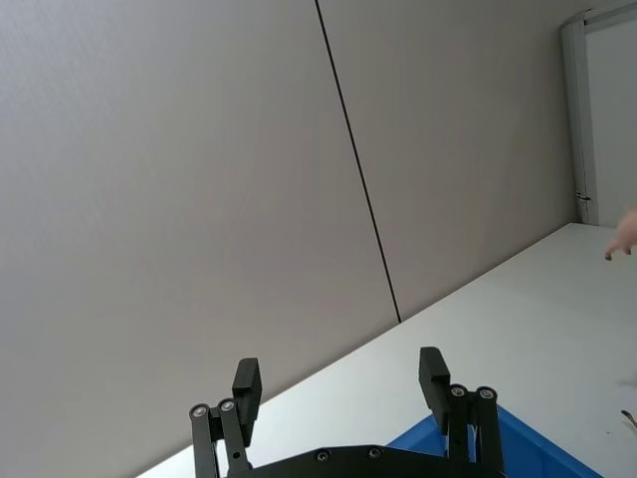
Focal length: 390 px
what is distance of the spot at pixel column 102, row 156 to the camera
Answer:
41 cm.
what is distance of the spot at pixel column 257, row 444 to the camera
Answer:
46 cm.
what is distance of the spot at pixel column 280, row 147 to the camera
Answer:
49 cm.
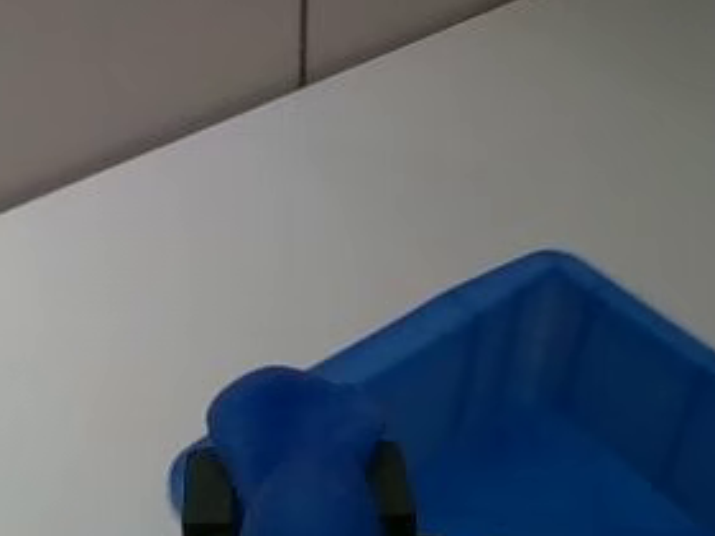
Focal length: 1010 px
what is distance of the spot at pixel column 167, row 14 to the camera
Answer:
52 cm.
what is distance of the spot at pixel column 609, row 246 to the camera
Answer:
51 cm.
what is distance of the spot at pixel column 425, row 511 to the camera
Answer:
38 cm.
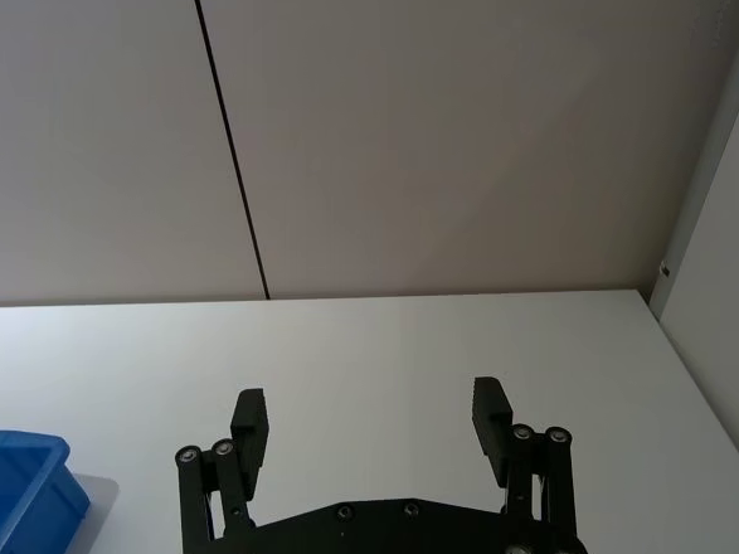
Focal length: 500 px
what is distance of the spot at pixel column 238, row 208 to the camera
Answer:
52 cm.
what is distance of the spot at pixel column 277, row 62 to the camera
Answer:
43 cm.
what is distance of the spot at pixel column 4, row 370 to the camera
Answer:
52 cm.
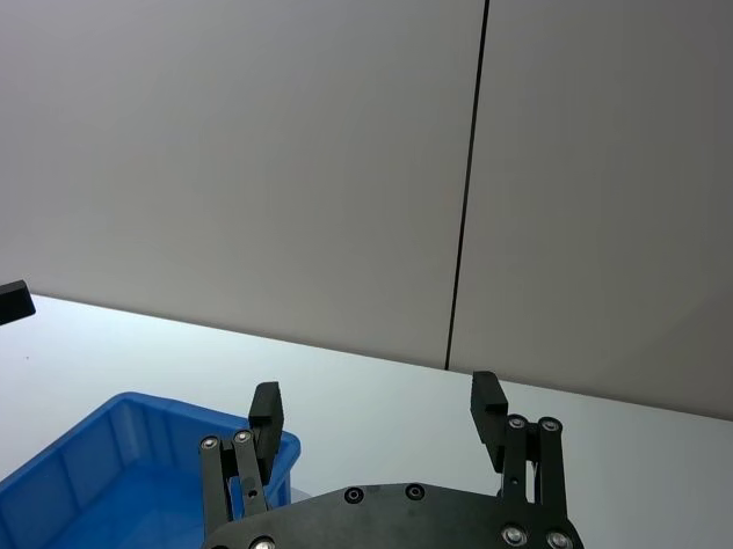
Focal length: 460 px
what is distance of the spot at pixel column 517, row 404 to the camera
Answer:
52 cm.
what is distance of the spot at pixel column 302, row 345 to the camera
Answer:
62 cm.
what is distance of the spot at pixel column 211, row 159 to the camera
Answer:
57 cm.
